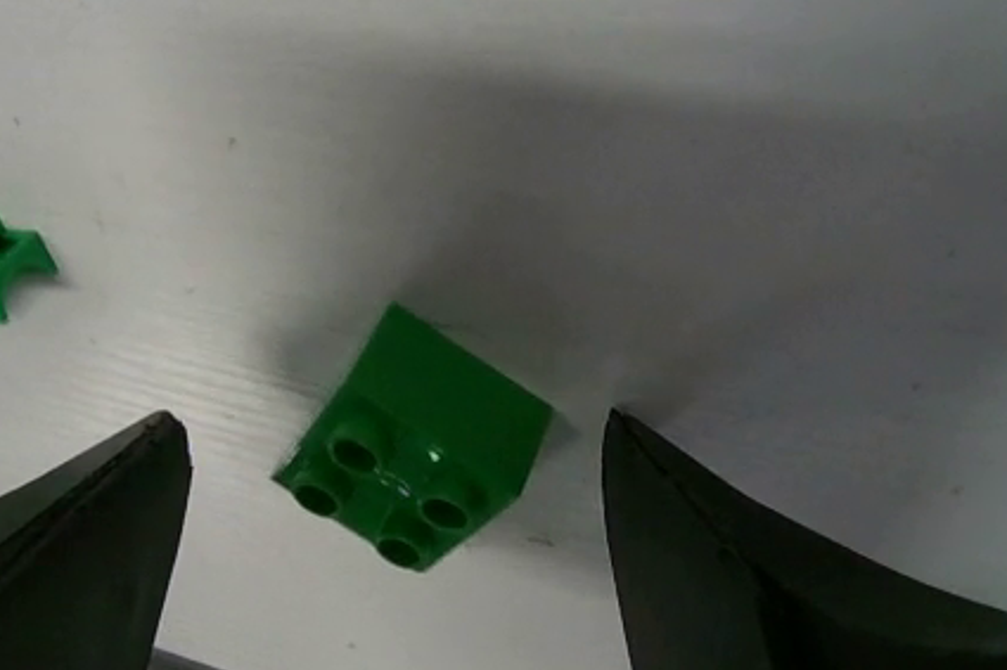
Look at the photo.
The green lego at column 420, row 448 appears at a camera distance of 13.9 cm.
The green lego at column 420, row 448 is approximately 3.1 cm in width.
